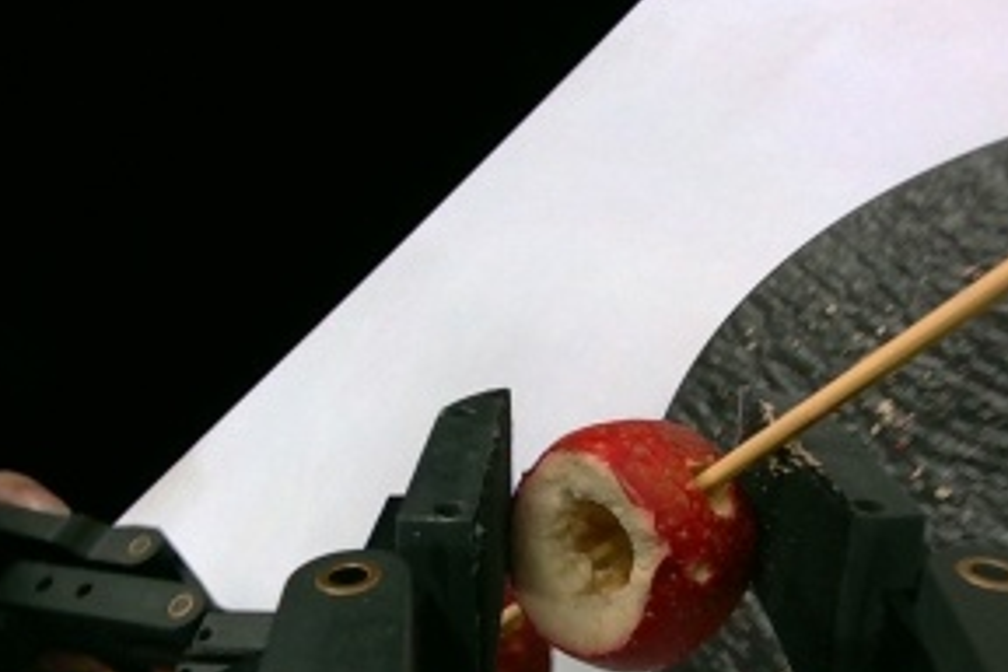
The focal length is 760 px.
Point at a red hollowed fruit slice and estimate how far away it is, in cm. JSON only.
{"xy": [631, 544], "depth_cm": 9.2}
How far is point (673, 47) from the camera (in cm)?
42.9
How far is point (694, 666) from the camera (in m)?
0.17
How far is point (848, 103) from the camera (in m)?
0.31
